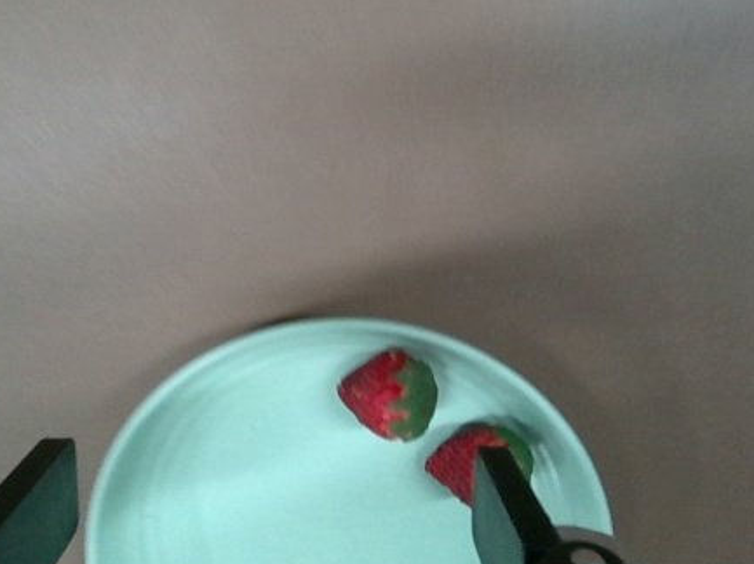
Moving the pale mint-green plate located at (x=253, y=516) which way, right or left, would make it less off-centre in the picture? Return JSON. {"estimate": "right"}
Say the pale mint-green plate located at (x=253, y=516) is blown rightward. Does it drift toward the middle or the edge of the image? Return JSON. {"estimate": "the middle"}
